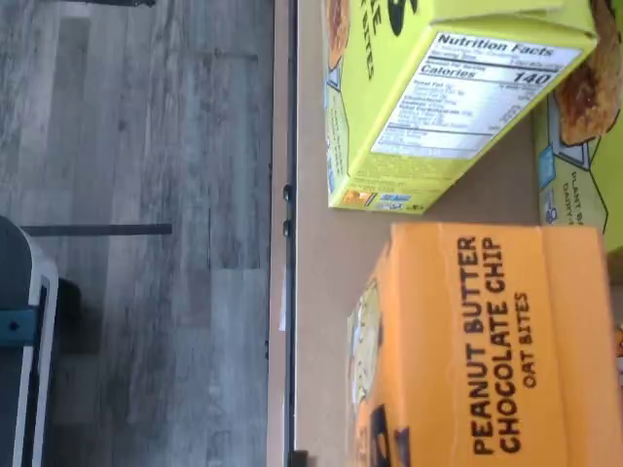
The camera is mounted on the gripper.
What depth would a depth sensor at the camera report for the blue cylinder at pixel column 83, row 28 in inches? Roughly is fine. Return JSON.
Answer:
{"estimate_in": null}
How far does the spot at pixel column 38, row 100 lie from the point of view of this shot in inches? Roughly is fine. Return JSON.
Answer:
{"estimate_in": 42}
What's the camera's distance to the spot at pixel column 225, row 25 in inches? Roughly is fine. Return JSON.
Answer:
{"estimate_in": 45}
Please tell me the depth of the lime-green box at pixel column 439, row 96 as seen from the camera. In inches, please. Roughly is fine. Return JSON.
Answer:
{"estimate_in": 7}
